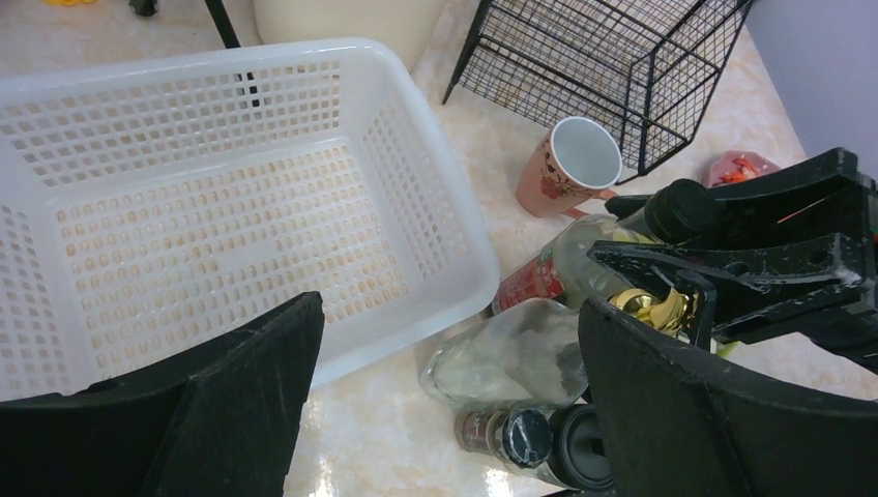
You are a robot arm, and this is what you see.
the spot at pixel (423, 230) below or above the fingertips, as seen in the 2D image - above
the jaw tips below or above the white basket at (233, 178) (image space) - below
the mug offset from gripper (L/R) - 4.3 inches to the right
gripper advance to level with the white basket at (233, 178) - 9.4 inches
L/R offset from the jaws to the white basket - 7.9 inches to the left
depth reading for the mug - 17.2 inches
